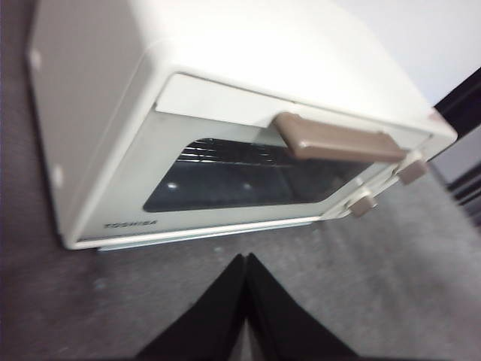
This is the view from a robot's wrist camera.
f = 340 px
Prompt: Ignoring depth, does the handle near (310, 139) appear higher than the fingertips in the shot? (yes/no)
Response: Yes

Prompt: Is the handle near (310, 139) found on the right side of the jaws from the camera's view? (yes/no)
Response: Yes

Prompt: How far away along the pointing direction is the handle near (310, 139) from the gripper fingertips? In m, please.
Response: 0.088 meters

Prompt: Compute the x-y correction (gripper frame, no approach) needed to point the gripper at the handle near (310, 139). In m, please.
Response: 0.036 meters to the right / 0.024 meters up

